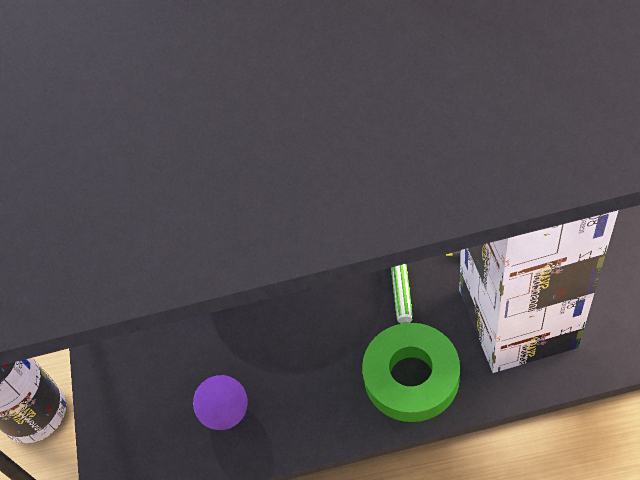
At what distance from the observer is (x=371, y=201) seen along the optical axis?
451 millimetres

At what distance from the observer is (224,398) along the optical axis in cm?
64.7

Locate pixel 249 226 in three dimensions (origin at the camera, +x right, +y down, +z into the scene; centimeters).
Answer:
(-3.5, -0.7, 45.2)

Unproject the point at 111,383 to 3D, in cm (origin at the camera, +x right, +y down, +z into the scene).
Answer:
(-16.3, 11.2, 70.6)

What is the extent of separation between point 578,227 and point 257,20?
8.78 inches

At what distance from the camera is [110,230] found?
18.11 inches

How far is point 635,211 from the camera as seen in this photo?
73.5cm

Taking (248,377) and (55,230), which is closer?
(55,230)

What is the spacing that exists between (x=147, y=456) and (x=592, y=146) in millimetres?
400

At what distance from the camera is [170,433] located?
67.8 cm

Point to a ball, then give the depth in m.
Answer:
[220,402], 0.646 m

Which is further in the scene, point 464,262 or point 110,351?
point 110,351

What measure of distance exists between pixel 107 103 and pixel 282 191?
0.122m

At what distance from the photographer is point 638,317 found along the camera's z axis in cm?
68.5

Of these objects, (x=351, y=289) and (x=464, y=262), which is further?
(x=351, y=289)

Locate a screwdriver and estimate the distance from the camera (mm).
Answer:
(401, 294), 706 mm

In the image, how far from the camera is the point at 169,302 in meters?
0.433

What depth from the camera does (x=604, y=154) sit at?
45.0cm

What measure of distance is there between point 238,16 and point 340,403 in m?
0.298
